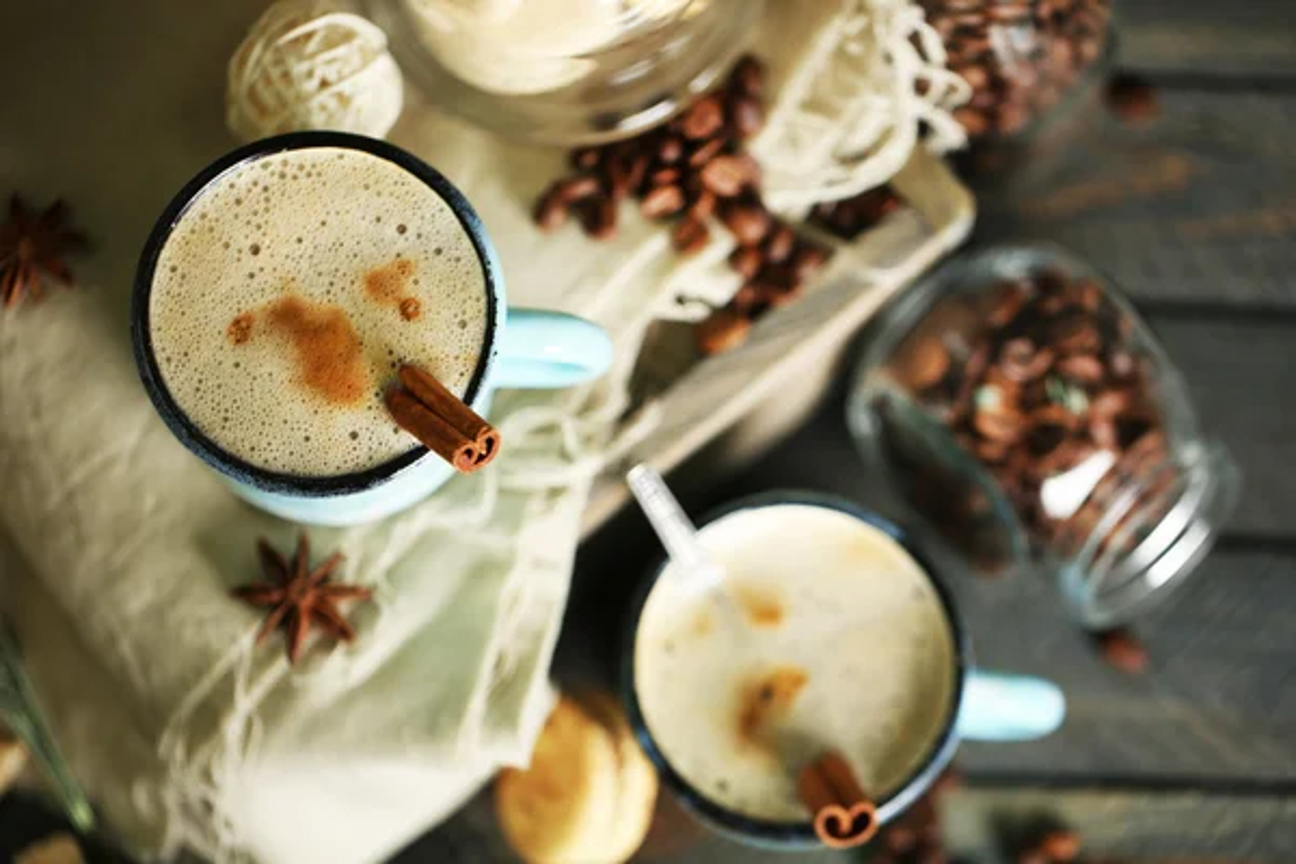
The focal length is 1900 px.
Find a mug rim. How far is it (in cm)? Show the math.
Location: (147, 290)
Edge pixels: (178, 437), (441, 173)
Size in the image = sqrt((441 - 178)^2 + (437 - 173)^2) = 373 px
Real size: about 8.4 cm
Distance from the camera = focal length * real size / size in the image = 1900 * 8.4 / 373 = 42.8 cm
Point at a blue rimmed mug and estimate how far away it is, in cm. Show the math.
Location: (413, 469)
Edge pixels: (137, 357), (608, 357)
Size in the image = 608 - 137 = 471 px
Real size: about 11.1 cm
Distance from the camera = focal length * real size / size in the image = 1900 * 11.1 / 471 = 44.8 cm
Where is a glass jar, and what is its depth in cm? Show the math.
Location: (1042, 428)
Edge pixels: (899, 303), (1193, 567)
Size in the image = sqrt((1193 - 899)^2 + (567 - 303)^2) = 395 px
Real size: about 11.7 cm
Distance from the camera = focal length * real size / size in the image = 1900 * 11.7 / 395 = 56.3 cm
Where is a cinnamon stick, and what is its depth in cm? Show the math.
Location: (441, 420)
Edge pixels: (400, 381), (489, 461)
Size in the image = sqrt((489 - 400)^2 + (461 - 381)^2) = 120 px
Real size: about 2.6 cm
Distance from the camera = focal length * real size / size in the image = 1900 * 2.6 / 120 = 41.2 cm
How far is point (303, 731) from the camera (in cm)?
48.4
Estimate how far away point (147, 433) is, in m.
0.49
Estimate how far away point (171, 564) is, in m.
0.49
